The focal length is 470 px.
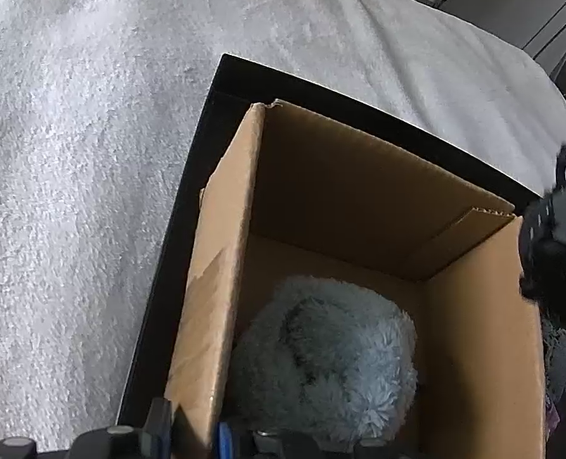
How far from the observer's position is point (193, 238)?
0.765ft

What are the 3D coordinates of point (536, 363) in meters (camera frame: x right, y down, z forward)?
(0.119, 0.055, 0.188)

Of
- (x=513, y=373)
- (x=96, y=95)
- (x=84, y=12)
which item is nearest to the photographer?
(x=513, y=373)

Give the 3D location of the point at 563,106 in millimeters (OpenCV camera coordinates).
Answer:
(407, -187, 573)

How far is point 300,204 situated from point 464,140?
273 millimetres

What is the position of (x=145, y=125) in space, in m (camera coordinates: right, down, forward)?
(-0.086, -0.069, 0.289)

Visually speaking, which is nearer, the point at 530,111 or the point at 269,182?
the point at 269,182

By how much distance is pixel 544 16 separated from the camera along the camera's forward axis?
1124mm

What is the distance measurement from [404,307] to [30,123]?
0.847 ft

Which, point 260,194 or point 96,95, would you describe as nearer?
point 260,194

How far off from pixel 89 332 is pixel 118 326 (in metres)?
0.015

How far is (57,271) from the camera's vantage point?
21.8 centimetres

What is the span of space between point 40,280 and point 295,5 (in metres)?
0.362

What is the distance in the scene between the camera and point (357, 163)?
21.0 cm

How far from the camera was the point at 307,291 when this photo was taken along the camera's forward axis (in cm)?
19.3

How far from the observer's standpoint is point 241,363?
0.169m

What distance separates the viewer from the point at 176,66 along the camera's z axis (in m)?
0.330

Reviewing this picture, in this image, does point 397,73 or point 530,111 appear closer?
point 397,73

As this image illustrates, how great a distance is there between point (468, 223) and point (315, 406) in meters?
0.134

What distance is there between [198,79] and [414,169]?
0.188m

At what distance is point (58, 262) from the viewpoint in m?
0.221

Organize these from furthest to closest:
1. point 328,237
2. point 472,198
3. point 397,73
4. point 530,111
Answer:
point 530,111 > point 397,73 > point 328,237 > point 472,198

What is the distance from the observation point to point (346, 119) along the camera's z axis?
336mm
